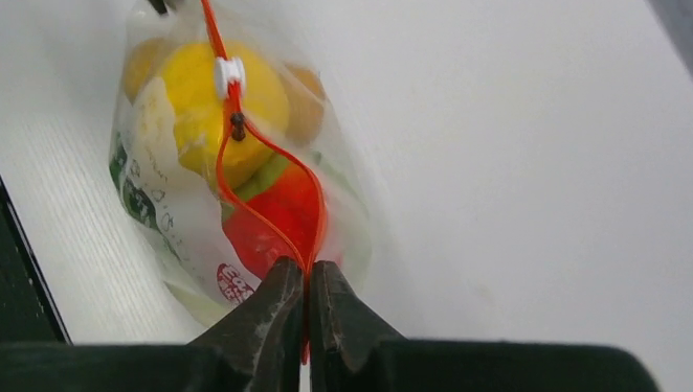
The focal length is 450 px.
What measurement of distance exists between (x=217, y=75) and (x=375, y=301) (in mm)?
282

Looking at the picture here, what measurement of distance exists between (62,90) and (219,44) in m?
0.280

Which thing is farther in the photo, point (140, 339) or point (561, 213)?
point (561, 213)

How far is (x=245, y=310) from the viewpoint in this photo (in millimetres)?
94

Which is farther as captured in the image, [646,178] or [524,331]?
[646,178]

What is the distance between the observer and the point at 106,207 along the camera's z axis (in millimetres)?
384

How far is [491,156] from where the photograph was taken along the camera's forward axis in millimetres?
469

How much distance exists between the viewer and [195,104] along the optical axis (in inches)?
7.61

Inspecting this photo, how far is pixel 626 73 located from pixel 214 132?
0.507 m

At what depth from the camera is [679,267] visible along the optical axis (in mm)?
491

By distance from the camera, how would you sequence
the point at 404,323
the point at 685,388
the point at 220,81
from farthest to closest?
the point at 685,388, the point at 404,323, the point at 220,81

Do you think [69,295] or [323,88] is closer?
[69,295]

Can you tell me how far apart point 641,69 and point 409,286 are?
1.196 ft

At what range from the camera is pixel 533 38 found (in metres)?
0.506

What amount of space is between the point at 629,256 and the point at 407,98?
28.1 centimetres

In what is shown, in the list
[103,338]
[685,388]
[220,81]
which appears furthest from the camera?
[685,388]

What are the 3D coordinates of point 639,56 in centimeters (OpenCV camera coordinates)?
(32.6, -15.5, 52.9)

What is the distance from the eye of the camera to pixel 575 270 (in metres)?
0.466

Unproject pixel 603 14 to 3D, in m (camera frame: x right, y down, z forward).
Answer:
(0.288, -0.204, 0.530)

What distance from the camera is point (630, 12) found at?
1.766 feet

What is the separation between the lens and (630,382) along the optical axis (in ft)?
0.108

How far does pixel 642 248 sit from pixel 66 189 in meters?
0.566

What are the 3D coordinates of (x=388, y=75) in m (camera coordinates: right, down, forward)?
(0.042, -0.121, 0.463)
